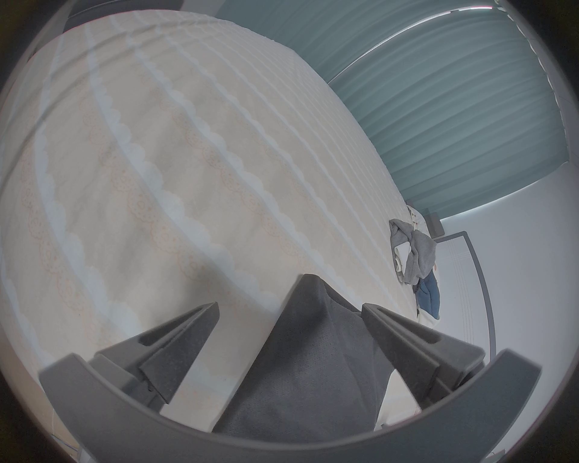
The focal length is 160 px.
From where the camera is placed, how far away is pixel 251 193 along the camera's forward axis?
0.496 ft

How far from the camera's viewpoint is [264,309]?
125 mm

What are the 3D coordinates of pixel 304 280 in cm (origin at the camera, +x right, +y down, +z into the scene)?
(1.7, 5.1, 15.8)

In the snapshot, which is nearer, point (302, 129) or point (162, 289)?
point (162, 289)

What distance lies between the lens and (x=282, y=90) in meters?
0.280

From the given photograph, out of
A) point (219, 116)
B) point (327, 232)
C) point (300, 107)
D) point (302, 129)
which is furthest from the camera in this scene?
point (300, 107)

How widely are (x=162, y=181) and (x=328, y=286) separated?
192mm

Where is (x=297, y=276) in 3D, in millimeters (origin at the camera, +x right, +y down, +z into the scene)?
(10, 46, 160)

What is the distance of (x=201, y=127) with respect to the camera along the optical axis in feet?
0.430

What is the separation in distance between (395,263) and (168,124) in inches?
21.88

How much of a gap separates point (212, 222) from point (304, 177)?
0.150 meters

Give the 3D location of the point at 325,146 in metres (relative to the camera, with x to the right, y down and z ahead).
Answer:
(0.080, -0.186, 0.309)

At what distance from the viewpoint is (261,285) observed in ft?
0.429

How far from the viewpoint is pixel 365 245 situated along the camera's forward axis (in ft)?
0.943

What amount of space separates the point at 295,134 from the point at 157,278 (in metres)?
0.272

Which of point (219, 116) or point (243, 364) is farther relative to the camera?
point (219, 116)

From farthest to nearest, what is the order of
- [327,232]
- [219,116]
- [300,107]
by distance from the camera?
1. [300,107]
2. [327,232]
3. [219,116]

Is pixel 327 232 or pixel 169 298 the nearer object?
pixel 169 298

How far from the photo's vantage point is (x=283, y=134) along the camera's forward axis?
8.68 inches

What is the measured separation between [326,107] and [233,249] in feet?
2.006

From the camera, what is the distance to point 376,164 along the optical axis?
710 mm

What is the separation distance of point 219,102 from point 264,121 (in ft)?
0.228

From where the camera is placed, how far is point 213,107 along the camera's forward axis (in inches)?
5.77
